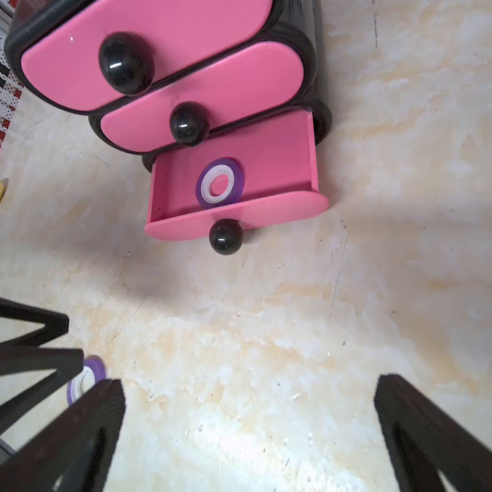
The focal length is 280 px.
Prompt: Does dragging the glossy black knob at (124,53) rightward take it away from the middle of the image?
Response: no

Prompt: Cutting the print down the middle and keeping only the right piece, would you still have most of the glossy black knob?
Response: no

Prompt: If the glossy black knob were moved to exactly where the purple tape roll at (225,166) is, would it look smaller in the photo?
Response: yes

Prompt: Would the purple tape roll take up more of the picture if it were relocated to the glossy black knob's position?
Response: yes

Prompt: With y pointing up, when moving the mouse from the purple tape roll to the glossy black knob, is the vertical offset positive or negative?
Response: positive

